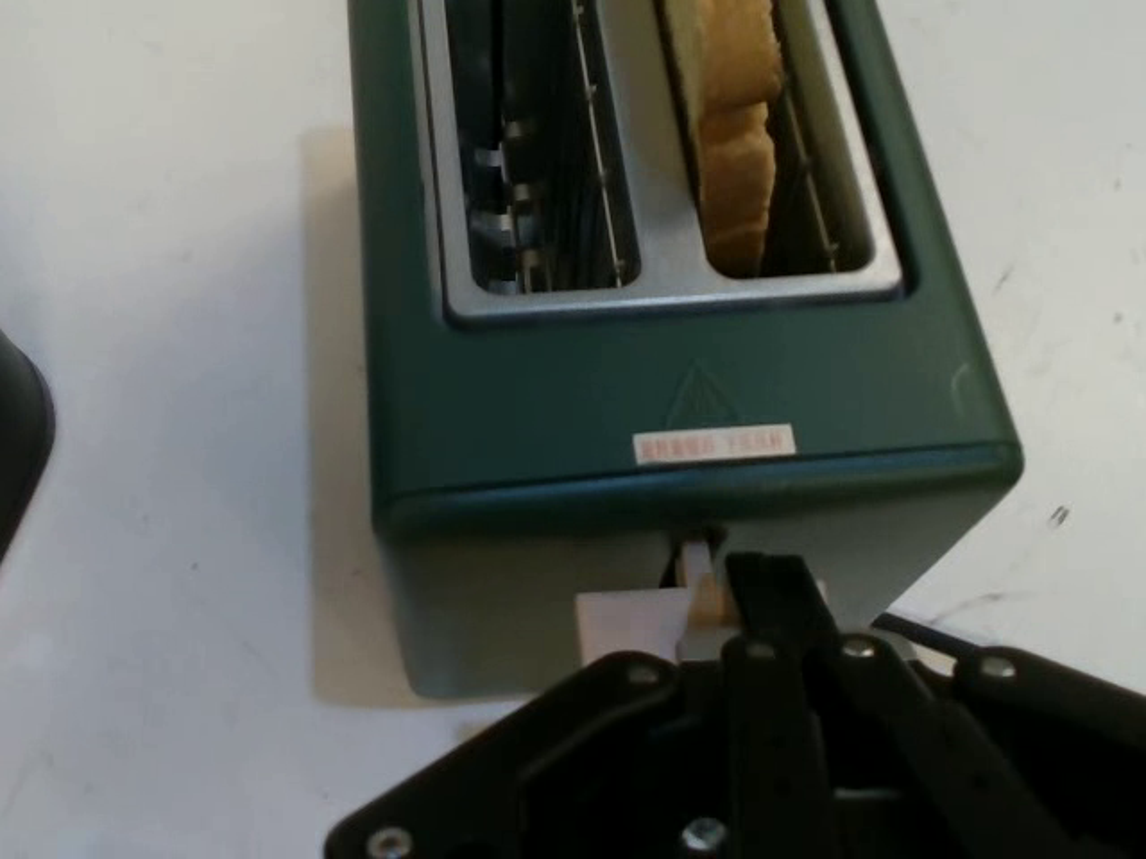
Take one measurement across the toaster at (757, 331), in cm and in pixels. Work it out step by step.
Real size ≈ 12.2 cm
Endpoints: (367, 349), (977, 321)
Size in the image = √((977 − 367)² + (349 − 321)²) = 611 px
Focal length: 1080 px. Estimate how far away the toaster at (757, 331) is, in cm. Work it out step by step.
Depth = focal length × real size ÷ size in the image = 1080 × 12.2 ÷ 611 = 21.6 cm
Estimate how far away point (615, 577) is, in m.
0.23
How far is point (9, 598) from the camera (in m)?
0.34
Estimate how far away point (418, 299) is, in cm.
21.2
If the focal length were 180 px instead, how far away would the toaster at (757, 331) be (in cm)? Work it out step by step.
Depth = focal length × real size ÷ size in the image = 180 × 12.2 ÷ 611 = 3.6 cm
